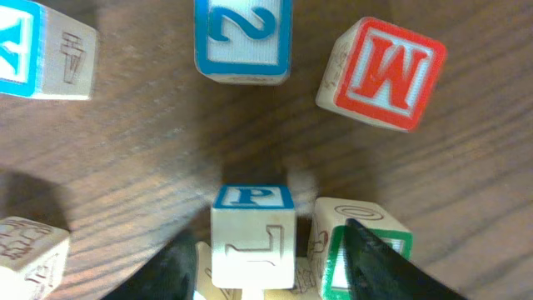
Drawing a vertical divider line midway between the block at pixel x=386, y=62 and the cube at pixel x=252, y=209, which side of it is the cube at pixel x=252, y=209 on, right or left?
1: right 2: left
=> 2
Were this image turned on its side counterclockwise, would the block at pixel x=386, y=62 be shown above or below the cube at pixel x=252, y=209?
1: below 2: above
=> 2
